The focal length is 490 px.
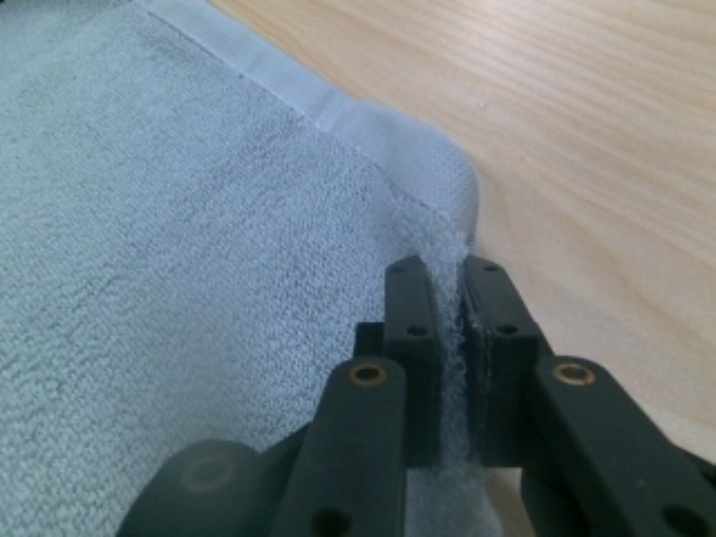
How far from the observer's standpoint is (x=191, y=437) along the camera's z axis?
0.096 meters

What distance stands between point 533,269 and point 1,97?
20.7 centimetres

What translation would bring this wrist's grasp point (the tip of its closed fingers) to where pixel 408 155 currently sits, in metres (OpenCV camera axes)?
(-0.005, -0.036, 0.014)

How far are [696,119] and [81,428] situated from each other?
0.568 ft

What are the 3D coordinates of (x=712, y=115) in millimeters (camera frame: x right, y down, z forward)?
(102, -44, 132)

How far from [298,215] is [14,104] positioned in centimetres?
14.1

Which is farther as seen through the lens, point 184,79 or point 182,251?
point 184,79

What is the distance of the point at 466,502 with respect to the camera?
0.081 m

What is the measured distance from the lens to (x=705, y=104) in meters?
0.134

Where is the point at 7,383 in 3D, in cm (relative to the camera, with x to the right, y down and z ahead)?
(-7.6, 2.5, 11.2)

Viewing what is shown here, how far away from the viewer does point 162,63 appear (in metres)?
0.188

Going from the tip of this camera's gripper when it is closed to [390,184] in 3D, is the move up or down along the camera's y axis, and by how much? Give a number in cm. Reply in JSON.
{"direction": "up", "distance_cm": 2.7}

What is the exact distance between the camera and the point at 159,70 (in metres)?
0.186

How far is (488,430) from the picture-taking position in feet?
0.247

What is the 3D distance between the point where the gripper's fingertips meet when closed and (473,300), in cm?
2.8

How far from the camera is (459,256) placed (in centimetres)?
9.8

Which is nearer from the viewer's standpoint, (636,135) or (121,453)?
(121,453)

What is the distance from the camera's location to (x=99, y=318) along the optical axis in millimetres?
119

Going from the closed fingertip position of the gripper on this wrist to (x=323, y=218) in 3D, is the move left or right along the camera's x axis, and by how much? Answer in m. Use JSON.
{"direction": "left", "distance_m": 0.027}

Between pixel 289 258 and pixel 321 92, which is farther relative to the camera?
pixel 321 92

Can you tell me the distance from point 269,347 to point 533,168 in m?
0.089

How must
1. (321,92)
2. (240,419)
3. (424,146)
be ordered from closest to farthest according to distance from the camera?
(240,419), (424,146), (321,92)

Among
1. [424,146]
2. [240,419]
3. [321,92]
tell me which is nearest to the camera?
[240,419]

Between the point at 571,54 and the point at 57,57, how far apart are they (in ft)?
0.646

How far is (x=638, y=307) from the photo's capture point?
111 millimetres

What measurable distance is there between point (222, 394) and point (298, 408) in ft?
0.053

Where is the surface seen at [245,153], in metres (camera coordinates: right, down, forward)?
(-0.034, -0.035, 0.152)
